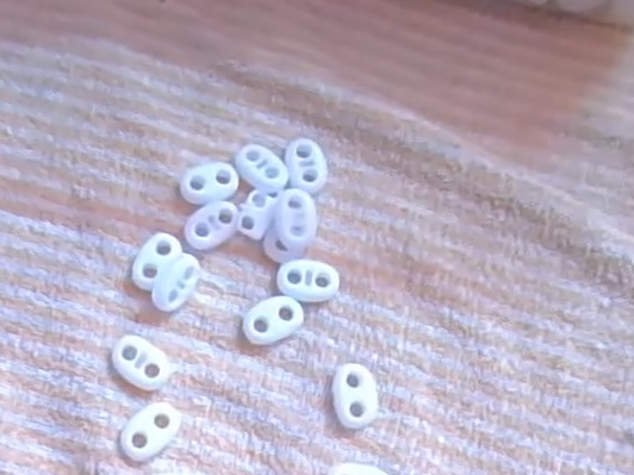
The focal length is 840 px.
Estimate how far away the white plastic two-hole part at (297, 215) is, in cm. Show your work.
Opposite edges: (294, 188), (294, 248)
Actual size ~ 2.2 cm
Size in pixels = 248 - 188 = 60 px
Depth = focal length * actual size / size in pixels = 840 * 2.2 / 60 = 30.8 cm
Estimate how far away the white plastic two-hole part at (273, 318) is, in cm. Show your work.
Opposite edges: (242, 320), (303, 320)
Actual size ~ 2.2 cm
Size in pixels = 303 - 242 = 61 px
Depth = focal length * actual size / size in pixels = 840 * 2.2 / 61 = 30.3 cm
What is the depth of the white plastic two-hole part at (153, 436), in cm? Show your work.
Opposite edges: (173, 407), (124, 456)
Actual size ~ 2.4 cm
Size in pixels = sqrt((173 - 124)**2 + (456 - 407)**2) = 69 px
Depth = focal length * actual size / size in pixels = 840 * 2.4 / 69 = 29.2 cm
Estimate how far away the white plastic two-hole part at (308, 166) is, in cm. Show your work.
Opposite edges: (308, 138), (308, 192)
Actual size ~ 2.1 cm
Size in pixels = 192 - 138 = 54 px
Depth = focal length * actual size / size in pixels = 840 * 2.1 / 54 = 32.7 cm
